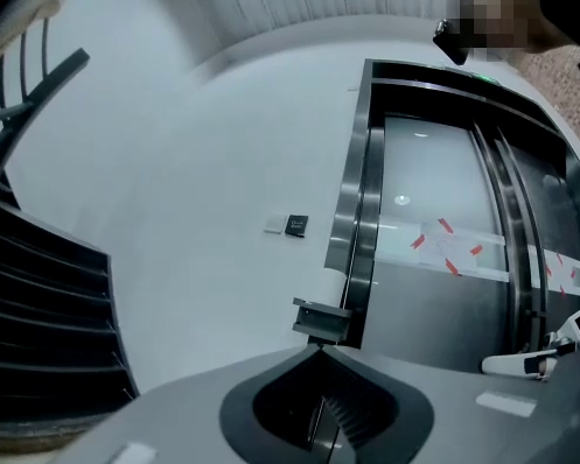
Say the depth of point <342, 124>. Answer in cm.
92.8 cm
Say the depth of point <188, 156>. Answer in cm.
135.9 cm
Say the depth of point <197, 140>. Answer in cm.
144.6 cm
Say the depth of point <309, 267>. Answer in cm.
63.9 cm
Say the depth of point <215, 296>. Answer in cm.
72.8 cm
Say the depth of point <461, 223>. Answer in cm.
64.1 cm
distance point <342, 124> and point <461, 223>
Answer in cm.
84.6 cm
